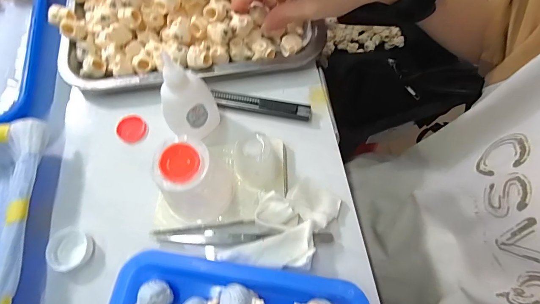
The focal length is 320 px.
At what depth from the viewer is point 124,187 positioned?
27.6 cm

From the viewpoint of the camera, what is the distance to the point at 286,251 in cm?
23.4

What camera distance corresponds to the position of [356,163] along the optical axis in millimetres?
490

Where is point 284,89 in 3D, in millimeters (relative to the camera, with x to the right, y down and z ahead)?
(14, -61, 312)

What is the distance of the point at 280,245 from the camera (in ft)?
0.776

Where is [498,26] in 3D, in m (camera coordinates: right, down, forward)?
(0.212, -0.117, 0.293)

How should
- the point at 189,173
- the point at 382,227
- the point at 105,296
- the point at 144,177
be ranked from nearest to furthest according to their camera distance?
the point at 189,173 → the point at 105,296 → the point at 144,177 → the point at 382,227

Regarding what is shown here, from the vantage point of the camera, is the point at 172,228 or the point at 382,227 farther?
the point at 382,227

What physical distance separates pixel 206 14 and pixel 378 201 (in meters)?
0.283

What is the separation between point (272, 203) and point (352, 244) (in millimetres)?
72

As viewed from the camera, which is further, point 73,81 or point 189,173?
point 73,81

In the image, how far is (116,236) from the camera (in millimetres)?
260

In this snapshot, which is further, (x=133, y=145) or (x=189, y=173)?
(x=133, y=145)

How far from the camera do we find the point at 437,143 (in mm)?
378

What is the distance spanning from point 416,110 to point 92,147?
1.453ft

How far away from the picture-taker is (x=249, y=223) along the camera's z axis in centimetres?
25.3

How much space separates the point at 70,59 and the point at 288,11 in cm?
21.7

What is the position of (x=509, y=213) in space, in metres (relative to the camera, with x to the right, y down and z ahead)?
(0.171, 0.044, 0.225)

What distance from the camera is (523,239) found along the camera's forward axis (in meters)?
0.213

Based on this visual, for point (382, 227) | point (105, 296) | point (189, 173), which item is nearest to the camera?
point (189, 173)

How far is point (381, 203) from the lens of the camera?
381 mm

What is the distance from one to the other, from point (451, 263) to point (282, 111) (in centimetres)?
21.6

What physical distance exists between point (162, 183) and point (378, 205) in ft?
0.892
